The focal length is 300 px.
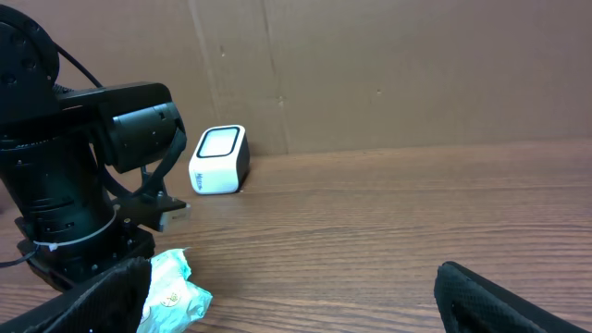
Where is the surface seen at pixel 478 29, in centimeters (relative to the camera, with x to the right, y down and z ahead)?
(30.2, -22.2, 48.4)

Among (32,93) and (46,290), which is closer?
(32,93)

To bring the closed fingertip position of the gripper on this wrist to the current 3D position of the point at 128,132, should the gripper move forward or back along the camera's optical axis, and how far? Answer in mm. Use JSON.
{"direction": "forward", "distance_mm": 137}

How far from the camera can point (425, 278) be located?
0.307m

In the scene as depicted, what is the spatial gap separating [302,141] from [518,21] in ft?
1.362

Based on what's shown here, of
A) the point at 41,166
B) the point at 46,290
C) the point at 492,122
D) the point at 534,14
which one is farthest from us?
the point at 492,122

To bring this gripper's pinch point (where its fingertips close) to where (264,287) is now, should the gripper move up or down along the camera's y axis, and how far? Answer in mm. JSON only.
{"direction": "down", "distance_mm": 99}

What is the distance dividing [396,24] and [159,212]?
46.7cm

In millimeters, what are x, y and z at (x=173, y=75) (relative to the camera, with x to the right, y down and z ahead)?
(-252, -189, 628)

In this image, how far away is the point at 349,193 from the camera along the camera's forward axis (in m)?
0.475

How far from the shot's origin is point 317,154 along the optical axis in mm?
633

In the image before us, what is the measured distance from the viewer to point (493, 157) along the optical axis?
1.679 feet

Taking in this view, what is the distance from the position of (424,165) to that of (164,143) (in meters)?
0.434

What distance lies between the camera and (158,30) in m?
0.590

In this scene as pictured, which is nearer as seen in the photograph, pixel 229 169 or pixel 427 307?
pixel 427 307

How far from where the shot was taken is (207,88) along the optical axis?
626mm

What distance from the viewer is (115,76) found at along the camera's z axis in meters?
0.658

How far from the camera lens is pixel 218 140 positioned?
56.0cm

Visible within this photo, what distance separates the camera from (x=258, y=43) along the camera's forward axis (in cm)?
56.4

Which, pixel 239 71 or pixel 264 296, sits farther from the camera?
pixel 239 71

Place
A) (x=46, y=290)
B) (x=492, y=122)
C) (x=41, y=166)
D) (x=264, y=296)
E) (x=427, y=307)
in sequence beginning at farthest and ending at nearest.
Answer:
(x=492, y=122) > (x=46, y=290) > (x=264, y=296) > (x=427, y=307) > (x=41, y=166)

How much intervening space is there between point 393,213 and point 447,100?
0.266 meters

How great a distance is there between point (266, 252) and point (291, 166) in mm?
241

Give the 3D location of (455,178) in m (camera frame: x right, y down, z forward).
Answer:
(0.255, 0.021, 0.469)

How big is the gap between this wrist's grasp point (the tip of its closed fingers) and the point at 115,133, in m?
0.197

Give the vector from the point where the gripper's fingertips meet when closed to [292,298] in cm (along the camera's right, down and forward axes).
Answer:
(0.0, 10.3, 21.5)

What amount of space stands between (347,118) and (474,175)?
0.243m
